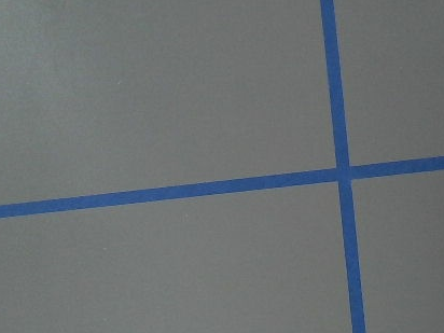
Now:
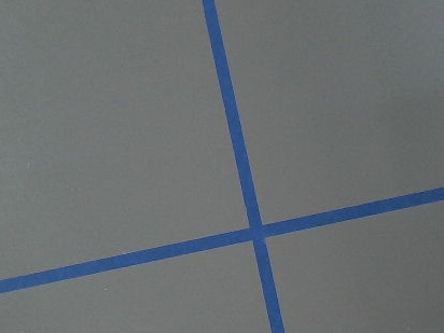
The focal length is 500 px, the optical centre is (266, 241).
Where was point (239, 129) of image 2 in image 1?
[337, 62]
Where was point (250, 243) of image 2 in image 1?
[336, 183]
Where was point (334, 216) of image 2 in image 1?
[428, 164]
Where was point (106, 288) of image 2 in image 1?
[187, 214]
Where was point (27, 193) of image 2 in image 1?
[116, 111]
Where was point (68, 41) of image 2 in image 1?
out of view
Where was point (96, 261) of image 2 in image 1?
[179, 186]
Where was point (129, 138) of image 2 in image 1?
[222, 62]
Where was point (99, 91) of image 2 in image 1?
[195, 9]
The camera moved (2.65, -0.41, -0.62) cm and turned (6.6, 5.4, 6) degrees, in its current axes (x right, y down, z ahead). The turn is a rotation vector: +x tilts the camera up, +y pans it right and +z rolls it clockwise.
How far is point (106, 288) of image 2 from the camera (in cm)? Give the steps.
In image 1: (187, 214)
Lens distortion: small
Without the rotation = (187, 214) rotated by (-6.6, -5.4, -6) degrees = (138, 283)
Parallax in x = 138 - 106 = 32 px
Pixels from centre = 138 - 266 = -128 px
Depth = (focal length * move right - pixels from centre * move ahead) / parallax = (500 * 2.65 - (-128) * (-0.62)) / 32 = (1325 - 79.36) / 32 = 1245.64 / 32 = 38.9 cm
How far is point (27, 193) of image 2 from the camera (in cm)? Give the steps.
In image 1: (116, 111)
Lens distortion: small
Without the rotation = (116, 111) rotated by (-6.6, -5.4, -6) degrees = (57, 186)
Parallax in x = 57 - 27 = 30 px
Pixels from centre = 57 - 266 = -209 px
Depth = (focal length * move right - pixels from centre * move ahead) / parallax = (500 * 2.65 - (-209) * (-0.62)) / 30 = (1325 - 129.58) / 30 = 1195.42 / 30 = 39.8 cm
